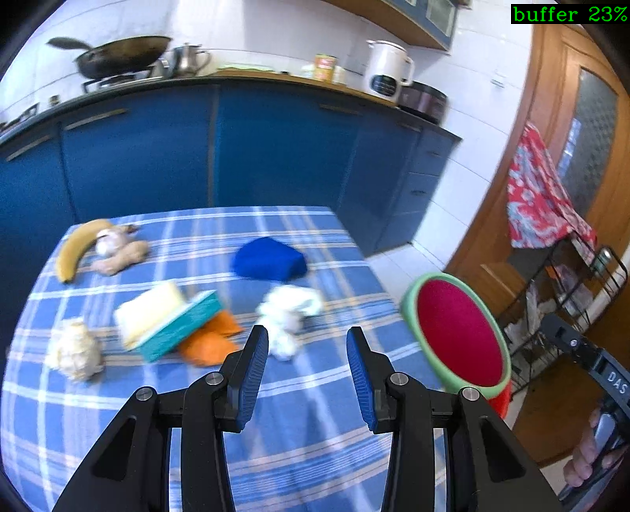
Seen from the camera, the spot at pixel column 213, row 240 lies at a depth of 34 centimeters.
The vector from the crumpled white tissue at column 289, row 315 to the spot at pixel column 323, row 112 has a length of 62 centimeters.
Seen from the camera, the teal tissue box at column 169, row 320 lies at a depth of 18 centimeters.
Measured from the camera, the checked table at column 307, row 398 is 20 centimeters away.
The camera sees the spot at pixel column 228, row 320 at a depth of 24 centimeters.
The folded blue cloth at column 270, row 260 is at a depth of 29 centimeters.
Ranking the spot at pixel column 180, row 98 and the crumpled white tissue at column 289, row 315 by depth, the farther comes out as the spot at pixel column 180, row 98.
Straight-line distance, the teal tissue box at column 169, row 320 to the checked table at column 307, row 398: 14 centimeters.
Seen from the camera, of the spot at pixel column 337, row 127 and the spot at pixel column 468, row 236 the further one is the spot at pixel column 468, row 236.
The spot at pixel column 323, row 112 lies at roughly 60 centimeters from the camera.
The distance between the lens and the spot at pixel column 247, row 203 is 68 centimeters.
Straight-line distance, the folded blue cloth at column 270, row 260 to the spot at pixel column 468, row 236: 131 centimeters.
